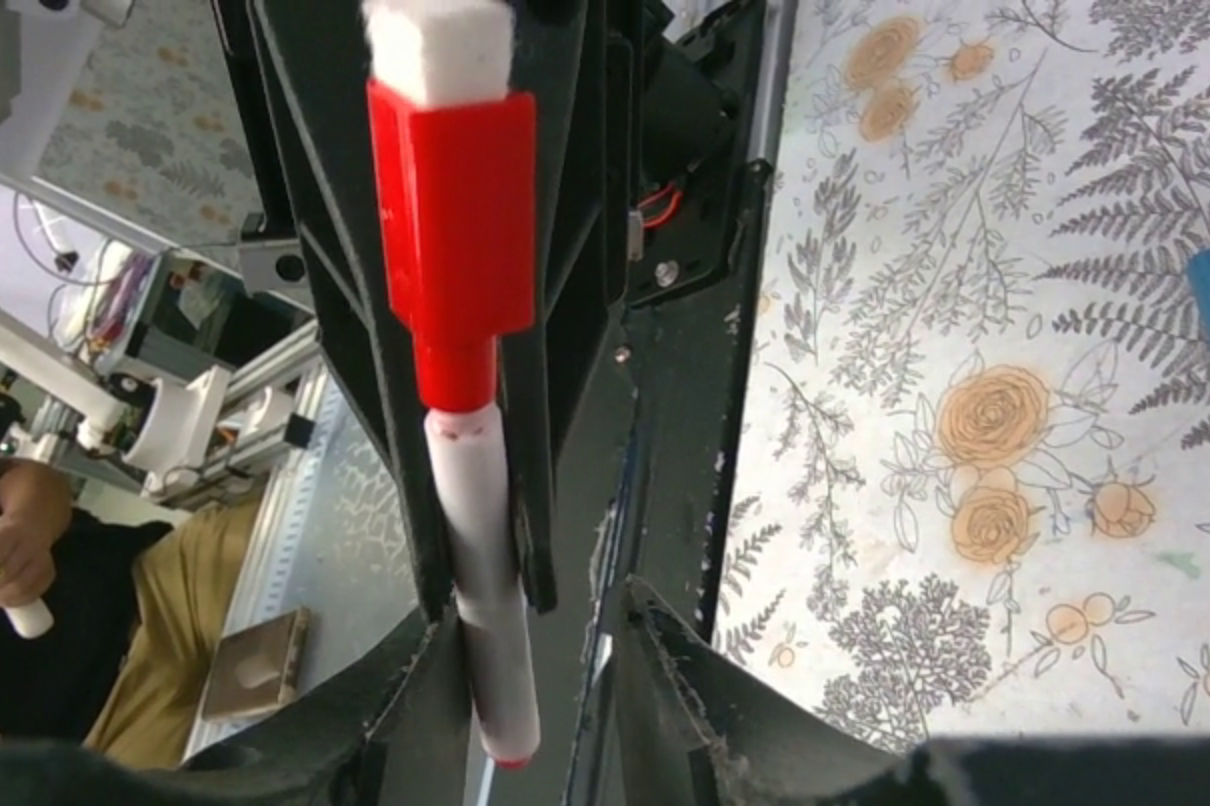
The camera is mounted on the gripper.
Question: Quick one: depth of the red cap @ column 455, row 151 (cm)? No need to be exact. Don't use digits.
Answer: Eight centimetres

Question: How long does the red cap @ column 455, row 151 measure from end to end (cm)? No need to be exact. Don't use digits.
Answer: Three centimetres

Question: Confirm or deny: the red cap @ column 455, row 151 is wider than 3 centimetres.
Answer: No

